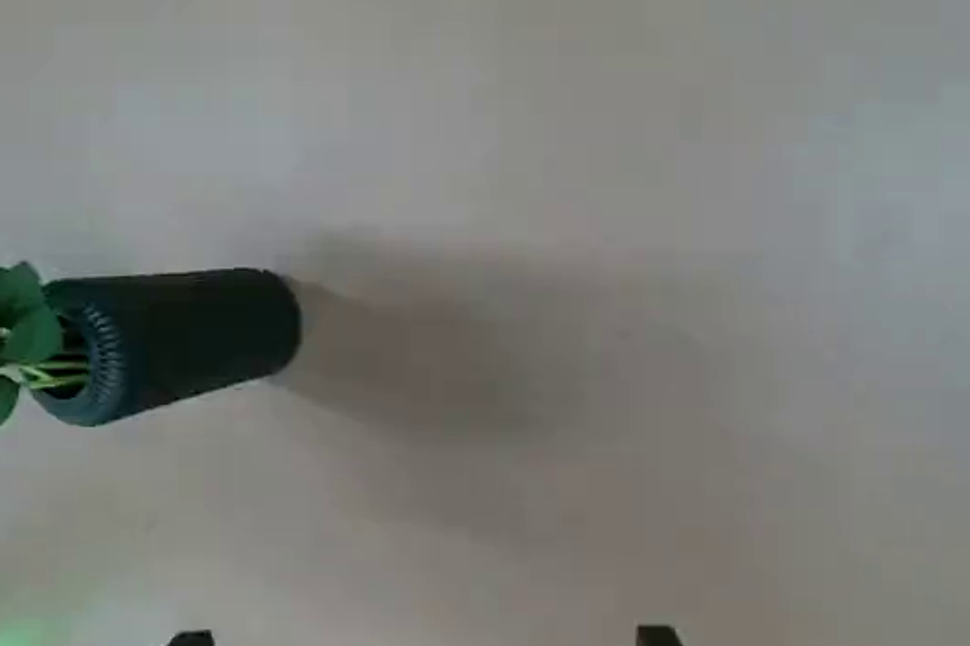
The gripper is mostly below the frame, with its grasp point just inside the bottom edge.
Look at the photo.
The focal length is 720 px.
**you're the gripper. is the vase @ (177, 345) less than 0.54 m from your fingertips? Answer in JSON.**
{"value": true}

